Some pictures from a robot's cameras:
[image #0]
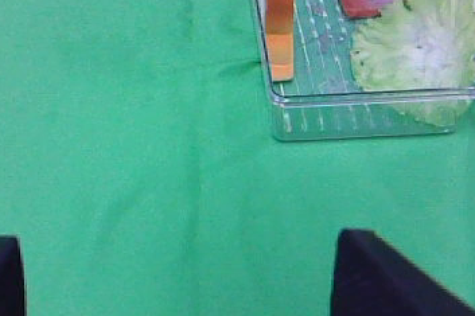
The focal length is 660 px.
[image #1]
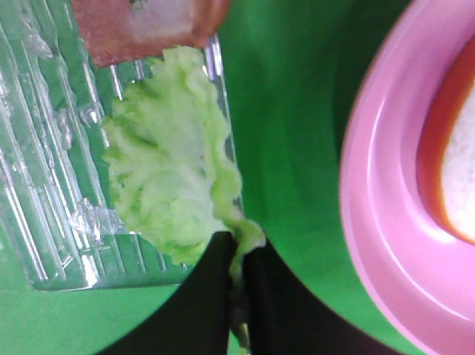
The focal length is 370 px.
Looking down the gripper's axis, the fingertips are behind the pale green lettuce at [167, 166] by 4 centimeters.
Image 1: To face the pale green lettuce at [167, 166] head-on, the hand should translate 3 centimeters to the left and 2 centimeters up.
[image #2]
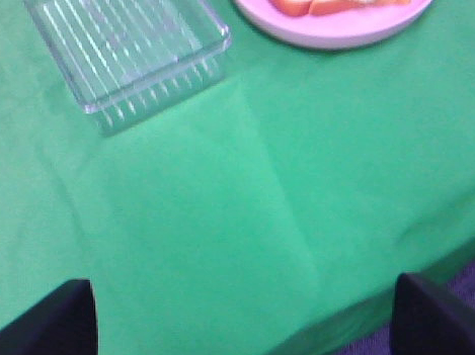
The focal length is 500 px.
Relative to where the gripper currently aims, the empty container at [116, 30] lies 11 centimeters to the left and 4 centimeters up.
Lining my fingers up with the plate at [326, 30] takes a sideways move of 8 centimeters to the right.
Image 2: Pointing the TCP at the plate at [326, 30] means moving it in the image up.
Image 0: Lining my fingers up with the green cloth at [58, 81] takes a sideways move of 8 centimeters to the left.
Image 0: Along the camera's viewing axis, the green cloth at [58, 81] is 49 centimeters out.
